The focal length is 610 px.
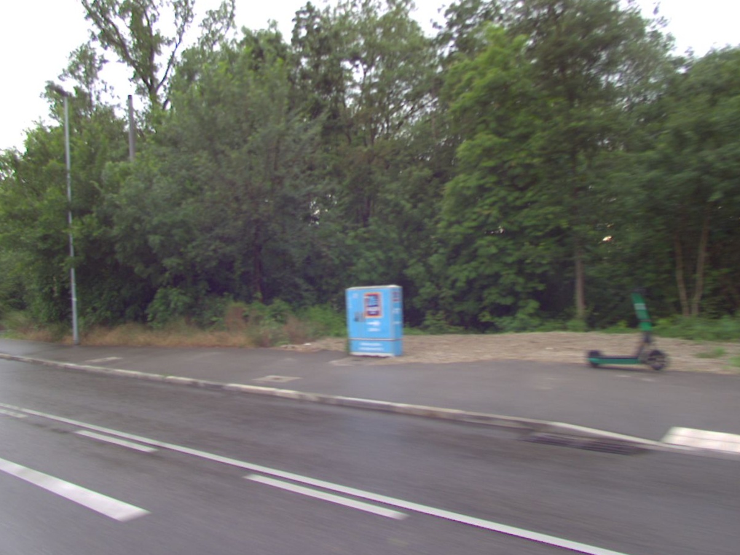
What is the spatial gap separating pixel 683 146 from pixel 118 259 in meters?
16.7

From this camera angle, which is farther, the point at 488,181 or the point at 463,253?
the point at 463,253

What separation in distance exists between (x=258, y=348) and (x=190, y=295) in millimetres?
4169

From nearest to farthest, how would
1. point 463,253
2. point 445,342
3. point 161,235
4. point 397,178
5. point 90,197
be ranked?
point 445,342 → point 161,235 → point 90,197 → point 463,253 → point 397,178

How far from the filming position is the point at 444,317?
2216 cm

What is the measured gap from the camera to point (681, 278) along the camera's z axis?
17.8 m

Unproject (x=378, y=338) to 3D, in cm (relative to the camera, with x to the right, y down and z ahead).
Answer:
(15, 124, 1276)

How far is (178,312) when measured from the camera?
58.5ft

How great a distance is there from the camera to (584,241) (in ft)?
58.4

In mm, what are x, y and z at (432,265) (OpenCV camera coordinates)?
(2017, -379, 20584)

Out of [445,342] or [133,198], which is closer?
[445,342]

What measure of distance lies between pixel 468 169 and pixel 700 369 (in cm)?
1178

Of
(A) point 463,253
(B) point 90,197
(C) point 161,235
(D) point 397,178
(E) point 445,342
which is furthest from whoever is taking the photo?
(D) point 397,178

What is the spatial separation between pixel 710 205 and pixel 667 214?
168 centimetres

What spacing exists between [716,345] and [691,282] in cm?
544

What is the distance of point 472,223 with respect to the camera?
63.8ft

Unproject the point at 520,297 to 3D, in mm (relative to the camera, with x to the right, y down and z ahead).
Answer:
(4595, 610, 19606)

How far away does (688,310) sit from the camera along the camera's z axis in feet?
60.1

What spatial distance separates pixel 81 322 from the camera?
66.7 feet

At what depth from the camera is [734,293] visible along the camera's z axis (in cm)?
1696

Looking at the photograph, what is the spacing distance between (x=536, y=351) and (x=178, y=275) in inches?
412

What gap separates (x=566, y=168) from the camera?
1809 cm

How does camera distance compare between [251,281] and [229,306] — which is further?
[251,281]
